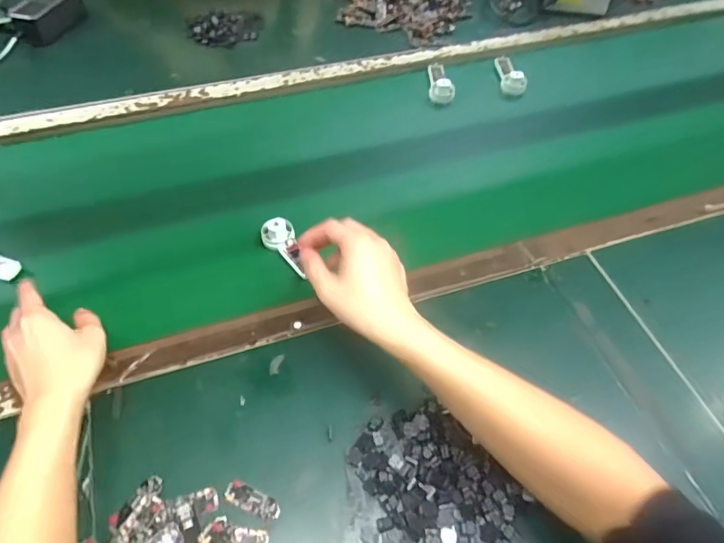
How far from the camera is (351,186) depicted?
77.6 centimetres

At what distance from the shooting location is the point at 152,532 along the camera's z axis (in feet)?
1.279

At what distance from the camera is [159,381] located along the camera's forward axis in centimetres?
47.6

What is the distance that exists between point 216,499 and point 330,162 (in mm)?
513

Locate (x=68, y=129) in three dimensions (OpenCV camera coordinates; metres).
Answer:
(-0.431, -0.208, 0.693)

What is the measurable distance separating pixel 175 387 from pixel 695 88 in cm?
88.9

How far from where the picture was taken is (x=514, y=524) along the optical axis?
1.371 ft

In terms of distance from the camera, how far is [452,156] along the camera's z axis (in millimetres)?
715

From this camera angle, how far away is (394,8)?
2.962 feet

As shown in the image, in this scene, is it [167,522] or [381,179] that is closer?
[167,522]

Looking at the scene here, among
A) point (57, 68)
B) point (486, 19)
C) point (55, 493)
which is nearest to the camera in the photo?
point (55, 493)

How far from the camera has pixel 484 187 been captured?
722 millimetres

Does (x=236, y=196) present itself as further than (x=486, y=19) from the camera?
No

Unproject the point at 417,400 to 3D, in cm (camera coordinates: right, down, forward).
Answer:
(5.4, 12.6, 47.6)

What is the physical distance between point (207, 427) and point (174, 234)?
0.231m

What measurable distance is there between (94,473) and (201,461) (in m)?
0.094

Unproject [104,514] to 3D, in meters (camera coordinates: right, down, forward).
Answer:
(-0.220, 0.208, 0.406)

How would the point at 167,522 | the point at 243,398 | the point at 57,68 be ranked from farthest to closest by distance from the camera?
the point at 57,68, the point at 243,398, the point at 167,522

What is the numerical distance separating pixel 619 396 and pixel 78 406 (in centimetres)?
50.2

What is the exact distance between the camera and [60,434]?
355 millimetres

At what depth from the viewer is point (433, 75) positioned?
2.638ft

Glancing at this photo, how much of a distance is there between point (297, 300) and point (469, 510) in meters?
0.269

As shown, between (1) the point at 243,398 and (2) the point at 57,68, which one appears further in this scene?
(2) the point at 57,68
